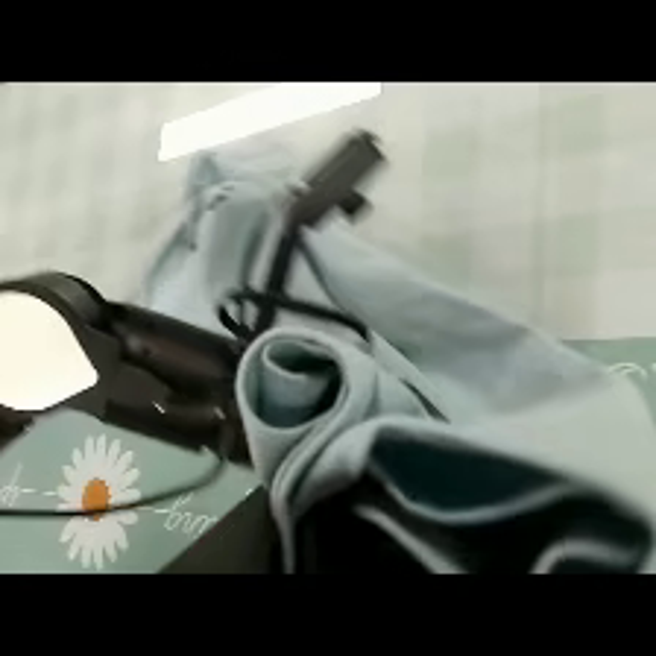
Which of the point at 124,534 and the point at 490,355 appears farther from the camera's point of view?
the point at 124,534

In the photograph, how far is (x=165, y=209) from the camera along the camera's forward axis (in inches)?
24.76

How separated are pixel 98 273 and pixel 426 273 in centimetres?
36.0

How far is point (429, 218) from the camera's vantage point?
46.0cm

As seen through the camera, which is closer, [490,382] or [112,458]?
[490,382]

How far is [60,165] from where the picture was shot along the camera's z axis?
75.1 cm

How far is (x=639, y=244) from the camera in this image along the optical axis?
379 millimetres

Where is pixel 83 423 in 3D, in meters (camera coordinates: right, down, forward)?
(-0.195, 0.057, 0.650)

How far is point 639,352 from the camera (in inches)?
14.59

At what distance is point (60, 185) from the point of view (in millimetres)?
743

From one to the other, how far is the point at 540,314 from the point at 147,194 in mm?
399

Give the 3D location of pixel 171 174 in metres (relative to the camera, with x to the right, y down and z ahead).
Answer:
(-0.107, -0.179, 0.632)

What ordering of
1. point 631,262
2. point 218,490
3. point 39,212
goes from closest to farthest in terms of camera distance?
point 631,262 < point 218,490 < point 39,212

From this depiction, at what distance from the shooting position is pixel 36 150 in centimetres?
78.8

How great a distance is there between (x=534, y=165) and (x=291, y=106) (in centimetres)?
21.6

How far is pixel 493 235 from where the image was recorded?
431 mm

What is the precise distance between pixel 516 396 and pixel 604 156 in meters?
0.152

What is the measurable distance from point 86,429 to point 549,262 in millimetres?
441

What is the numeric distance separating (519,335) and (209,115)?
368 mm

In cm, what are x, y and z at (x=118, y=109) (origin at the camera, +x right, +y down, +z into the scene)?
(-17.4, -26.6, 70.3)

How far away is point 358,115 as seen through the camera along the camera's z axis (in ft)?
1.664

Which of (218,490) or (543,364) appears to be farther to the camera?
(218,490)

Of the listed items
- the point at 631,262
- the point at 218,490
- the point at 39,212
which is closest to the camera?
the point at 631,262
